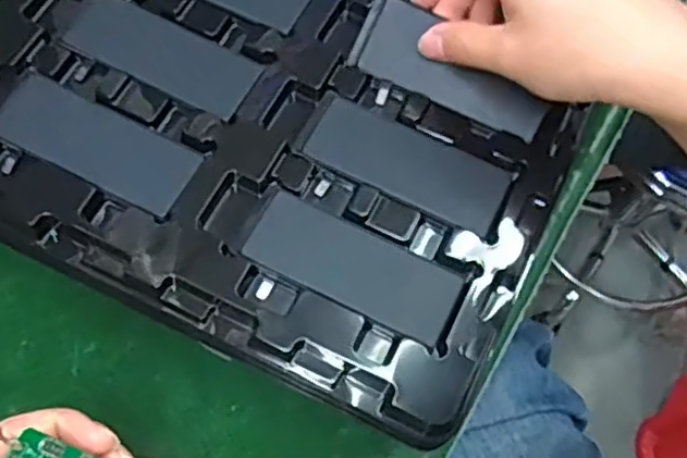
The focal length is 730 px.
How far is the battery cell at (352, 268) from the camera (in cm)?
31.5
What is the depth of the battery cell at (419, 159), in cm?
33.6
